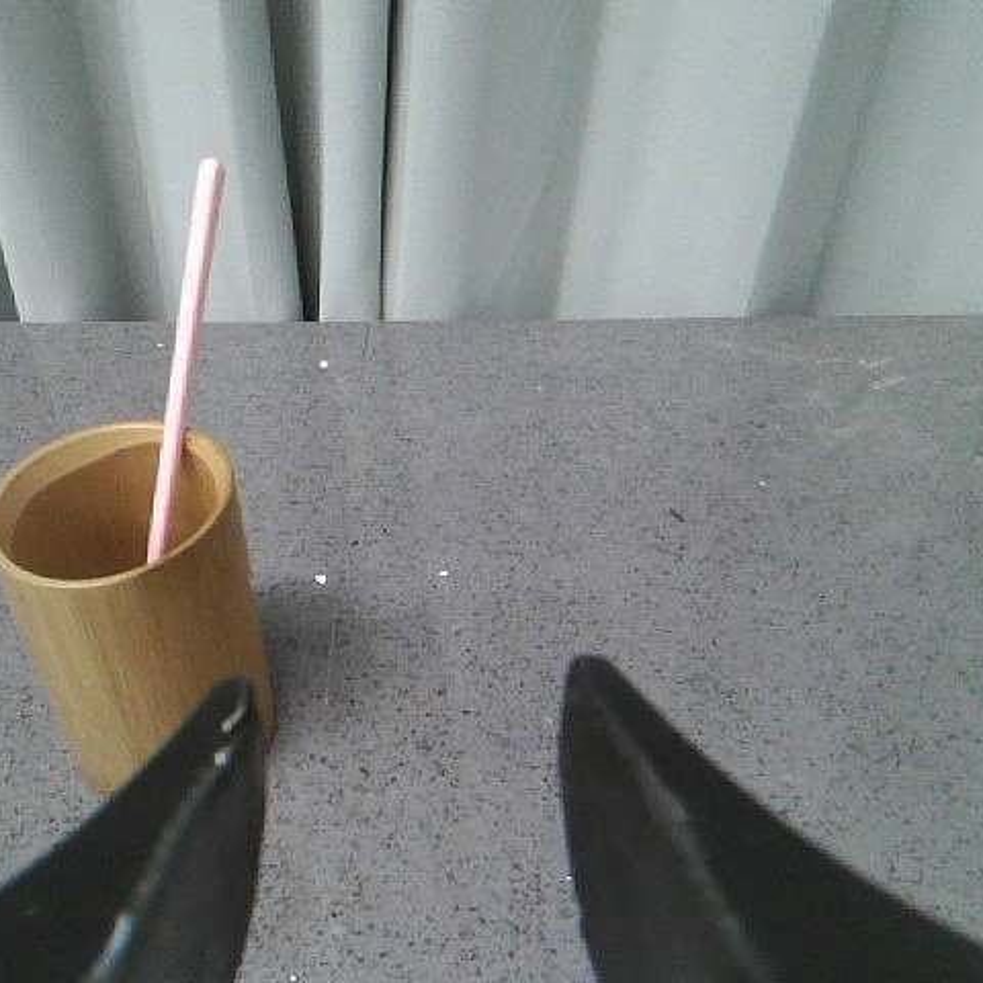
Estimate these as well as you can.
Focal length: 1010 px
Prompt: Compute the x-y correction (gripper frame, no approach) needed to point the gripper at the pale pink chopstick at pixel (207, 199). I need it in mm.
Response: 71 mm to the left / 36 mm up

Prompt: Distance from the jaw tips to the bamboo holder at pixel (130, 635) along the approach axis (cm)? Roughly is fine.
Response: 17 cm

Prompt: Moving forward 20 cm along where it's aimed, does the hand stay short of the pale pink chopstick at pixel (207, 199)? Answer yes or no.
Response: yes

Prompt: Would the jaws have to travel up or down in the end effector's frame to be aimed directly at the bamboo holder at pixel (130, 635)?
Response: down

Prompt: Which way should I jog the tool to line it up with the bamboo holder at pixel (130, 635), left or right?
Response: left

